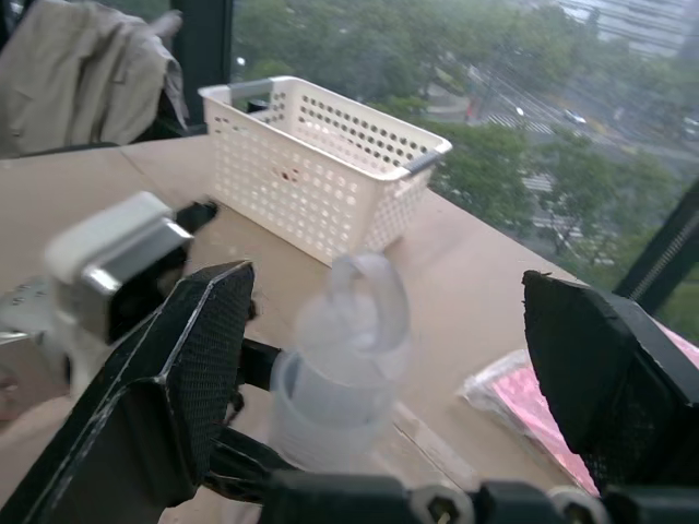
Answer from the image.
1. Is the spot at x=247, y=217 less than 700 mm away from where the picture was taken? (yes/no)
yes
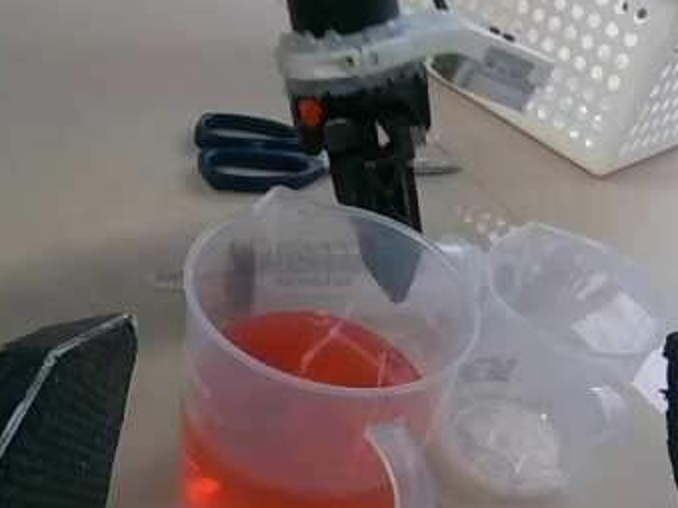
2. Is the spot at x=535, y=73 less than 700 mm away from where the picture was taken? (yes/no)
yes
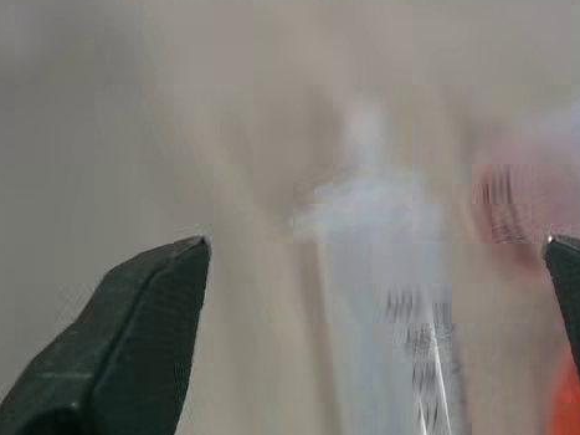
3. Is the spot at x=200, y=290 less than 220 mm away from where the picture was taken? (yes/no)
yes
